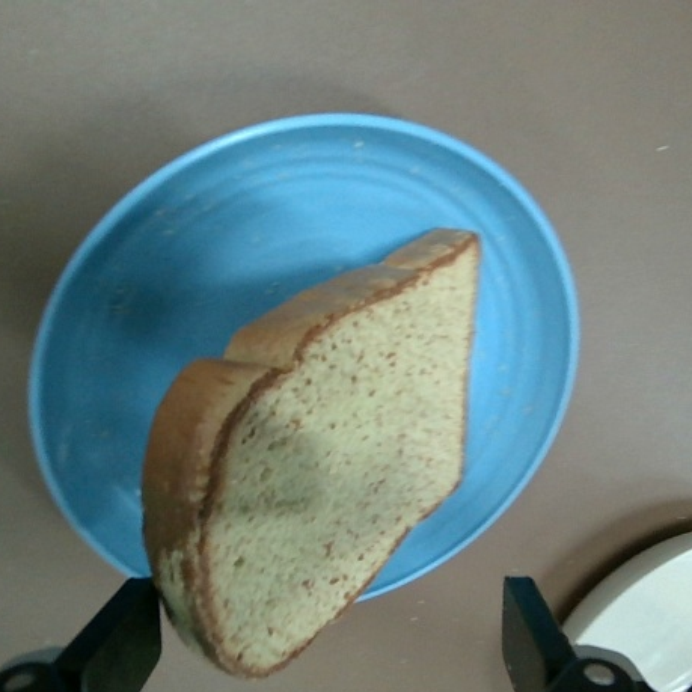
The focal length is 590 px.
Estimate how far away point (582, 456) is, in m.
0.313
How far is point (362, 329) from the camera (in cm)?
16.1
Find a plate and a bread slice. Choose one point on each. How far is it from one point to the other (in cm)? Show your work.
Plate: at (282, 204), depth ≈ 19.4 cm
Bread slice: at (302, 448), depth ≈ 15.5 cm
Offset in the image plane ≈ 7.7 cm
Depth offset = 19.4 - 15.5 = 3.9 cm
Straight-line distance = √(offset in the image plane² + depth offset²) = √(7.7² + 3.9²) = 8.6 cm
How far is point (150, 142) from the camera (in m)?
0.181
